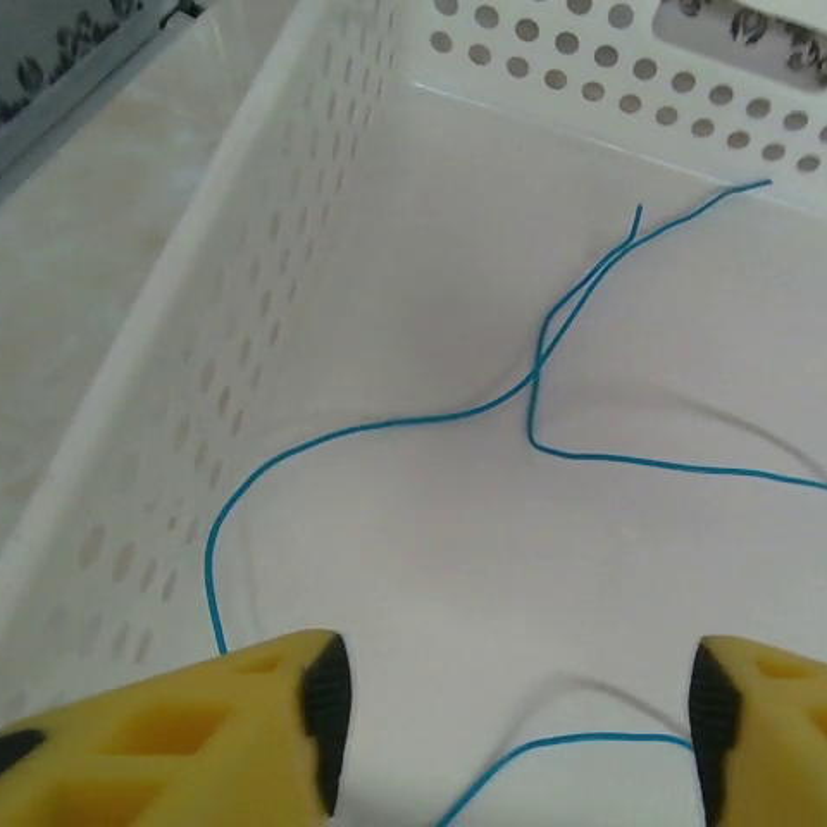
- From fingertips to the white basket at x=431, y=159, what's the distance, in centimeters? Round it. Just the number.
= 21
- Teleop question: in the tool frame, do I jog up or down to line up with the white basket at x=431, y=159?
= up
